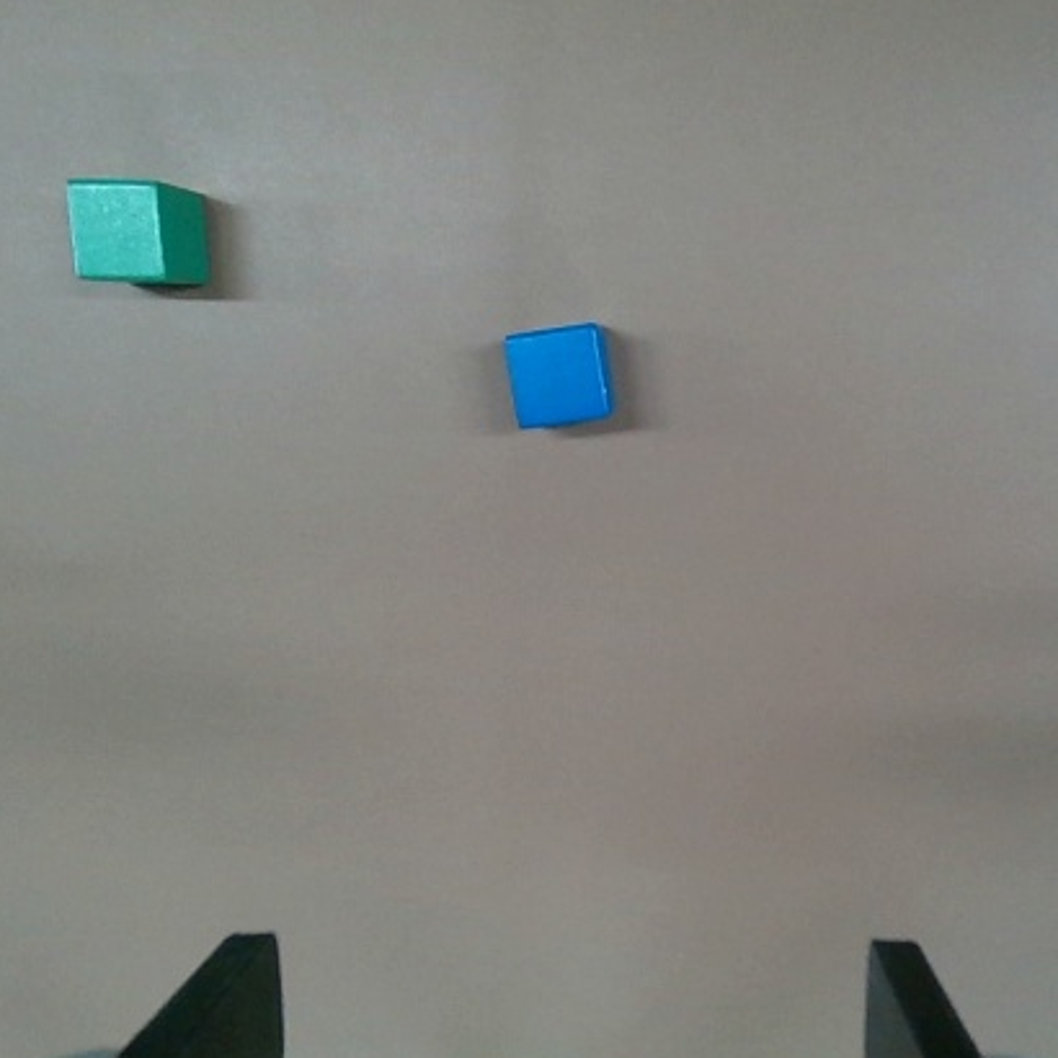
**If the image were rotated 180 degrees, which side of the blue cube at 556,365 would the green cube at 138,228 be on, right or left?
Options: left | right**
right

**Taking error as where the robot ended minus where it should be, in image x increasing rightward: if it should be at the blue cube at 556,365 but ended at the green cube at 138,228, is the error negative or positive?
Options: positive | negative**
negative

